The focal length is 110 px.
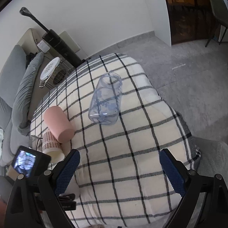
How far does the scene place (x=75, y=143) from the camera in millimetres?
290

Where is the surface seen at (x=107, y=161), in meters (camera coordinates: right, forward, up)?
(-0.017, 0.235, -0.110)

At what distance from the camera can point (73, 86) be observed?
1.272ft

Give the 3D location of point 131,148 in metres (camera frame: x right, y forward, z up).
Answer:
(0.038, 0.225, -0.075)

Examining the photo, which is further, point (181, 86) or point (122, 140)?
point (181, 86)

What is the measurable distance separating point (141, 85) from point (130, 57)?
5.38 inches

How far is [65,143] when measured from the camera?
30.3 cm

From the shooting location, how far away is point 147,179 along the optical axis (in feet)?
0.607

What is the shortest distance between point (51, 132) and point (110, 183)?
0.705ft

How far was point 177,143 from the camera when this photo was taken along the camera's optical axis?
0.191m

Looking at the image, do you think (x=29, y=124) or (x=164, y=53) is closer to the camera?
(x=29, y=124)

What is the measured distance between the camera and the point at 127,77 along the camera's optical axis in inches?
11.92

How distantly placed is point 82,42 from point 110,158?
4.033 ft

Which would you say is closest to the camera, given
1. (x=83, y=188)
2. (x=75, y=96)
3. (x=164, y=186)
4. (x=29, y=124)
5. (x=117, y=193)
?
(x=164, y=186)

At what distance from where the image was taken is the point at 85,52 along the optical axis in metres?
1.114

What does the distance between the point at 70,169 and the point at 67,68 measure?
714 mm

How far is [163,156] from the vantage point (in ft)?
0.311
